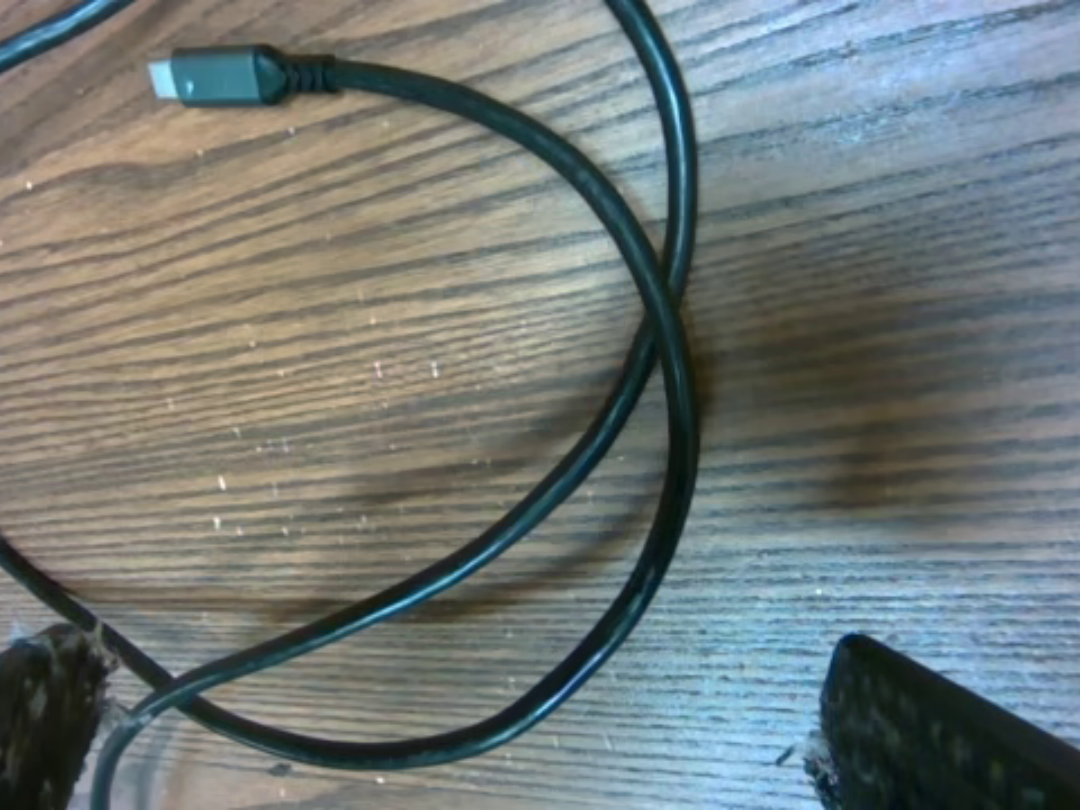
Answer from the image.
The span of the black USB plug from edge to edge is 1 cm.
